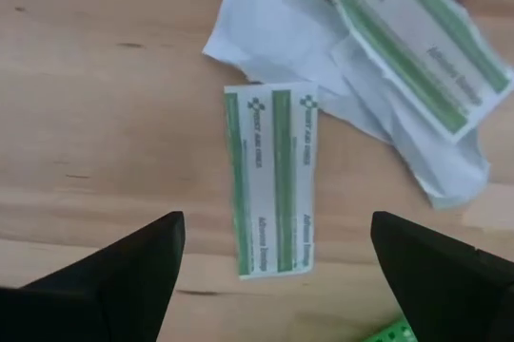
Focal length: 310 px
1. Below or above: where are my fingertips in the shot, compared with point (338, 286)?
In the shot, the fingertips are above point (338, 286).
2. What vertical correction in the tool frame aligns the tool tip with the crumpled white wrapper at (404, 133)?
Go 3.0 cm up.
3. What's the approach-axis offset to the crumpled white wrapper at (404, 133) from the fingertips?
1.9 cm along the approach axis.
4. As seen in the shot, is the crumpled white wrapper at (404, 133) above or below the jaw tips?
In the shot, the crumpled white wrapper at (404, 133) is above the jaw tips.
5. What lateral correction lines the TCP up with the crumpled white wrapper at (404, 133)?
Just about 4.7 cm right.
